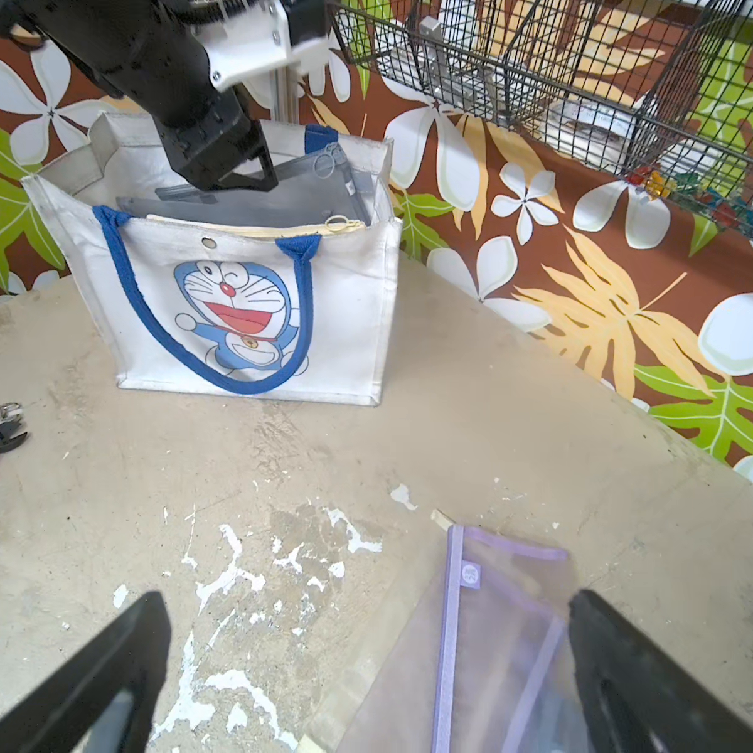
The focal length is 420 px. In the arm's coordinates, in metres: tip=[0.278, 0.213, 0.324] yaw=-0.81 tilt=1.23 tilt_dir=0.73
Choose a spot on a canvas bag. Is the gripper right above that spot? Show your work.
Canvas bag: pixel (339, 312)
Where the gripper would land: (331, 750)
Gap right in the image ≈ -0.016 m
Gap up in the image ≈ 0.307 m
Image right, in the arm's axes = (cos(yaw), sin(yaw)) = (cos(-0.81), sin(-0.81)) = (0.689, -0.724)
Image up, in the arm's axes = (-sin(yaw), cos(yaw)) = (0.724, 0.689)
Move = gap right × image right + gap up × image up = -0.016 × (0.689, -0.724) + 0.307 × (0.724, 0.689) = (0.211, 0.223) m
Target = tip + move = (0.278, 0.213) + (0.211, 0.223) = (0.489, 0.436) m
Length of the move = √(0.211² + 0.223²) = 0.307 m
Lined up (within 0.02 m)? 0.307 ≥ 0.02, so no
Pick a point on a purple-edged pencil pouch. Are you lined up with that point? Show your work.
Purple-edged pencil pouch: pixel (496, 638)
Where the gripper would land: (331, 750)
Gap right in the image ≈ 0.142 m
Gap up in the image ≈ 0.074 m
Image right, in the arm's axes = (cos(yaw), sin(yaw)) = (cos(-0.81), sin(-0.81)) = (0.689, -0.724)
Image up, in the arm's axes = (-sin(yaw), cos(yaw)) = (0.724, 0.689)
Move = gap right × image right + gap up × image up = 0.142 × (0.689, -0.724) + 0.074 × (0.724, 0.689) = (0.151, -0.052) m
Target = tip + move = (0.278, 0.213) + (0.151, -0.052) = (0.429, 0.161) m
Length of the move = √(0.151² + (-0.052)²) = 0.160 m
Lined up (within 0.02 m)? 0.160 ≥ 0.02, so no
